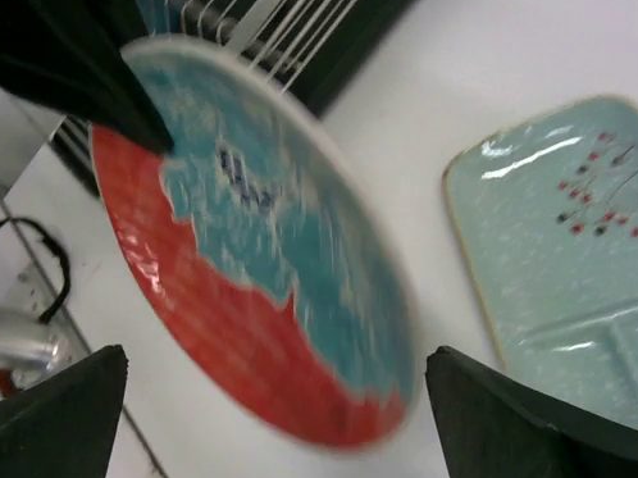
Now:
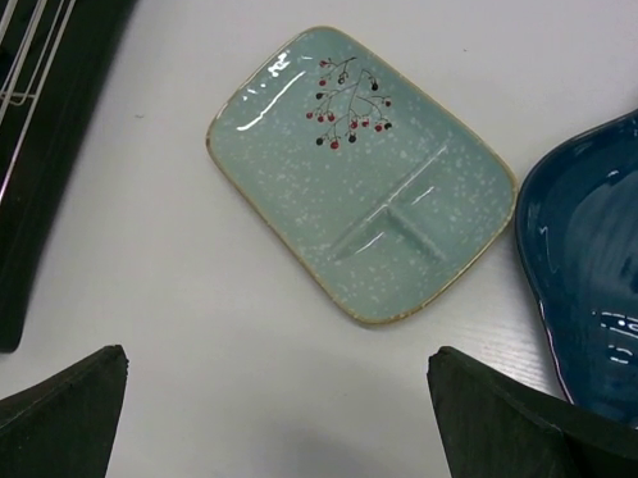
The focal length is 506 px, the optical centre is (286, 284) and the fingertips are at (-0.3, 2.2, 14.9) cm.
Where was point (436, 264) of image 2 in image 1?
[636, 404]
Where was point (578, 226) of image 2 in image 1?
out of view
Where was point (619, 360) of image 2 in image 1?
out of view
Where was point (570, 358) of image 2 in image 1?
out of view
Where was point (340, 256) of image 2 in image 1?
[533, 346]
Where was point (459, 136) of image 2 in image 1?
out of view
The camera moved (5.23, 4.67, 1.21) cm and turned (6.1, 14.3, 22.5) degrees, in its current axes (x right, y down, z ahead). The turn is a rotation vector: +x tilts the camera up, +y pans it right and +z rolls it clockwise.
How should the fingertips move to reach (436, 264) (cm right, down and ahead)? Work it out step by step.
Same point in image 1: (636, 404)
Lens distortion: small
With the camera's turn undone = (636, 404) rotated by (-6.1, -14.3, -22.5) degrees = (506, 336)
Disparity in y = 336 - 264 = 72 px
Pixels from centre = 336 - 284 = 52 px
Depth = (focal length * move down - pixels from centre * move ahead) / disparity = (506 * 4.67 - 52 * 1.21) / 72 = (2363.02 - 62.92) / 72 = 2300.1 / 72 = 31.9 cm
Right of the camera = (x - centre x) * depth / focal length = (436 - 286) * 31.9 / 506 = 9.5 cm
Down from the camera = (y - centre y) * depth / focal length = (264 - 284) * 31.9 / 506 = -1.3 cm
Offset = (right, down, depth) - fingertips = (9.5, -1.3, 31.9) - (-0.3, 2.2, 14.9) = (9.8, -3.5, 17.0) cm
Would closing now pinch that exact spot? no
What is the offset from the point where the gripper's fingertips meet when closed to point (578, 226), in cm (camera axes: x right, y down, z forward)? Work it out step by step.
Same point in image 1: out of view, so can't triangulate
Depth: about 28.9 cm
Right of the camera: about 16.9 cm
Down from the camera: about -3.4 cm
Offset = (right, down, depth) - fingertips = (16.9, -3.4, 28.9) - (-0.3, 2.2, 14.9) = (17.2, -5.6, 14.0) cm
Would closing now pinch that exact spot? no
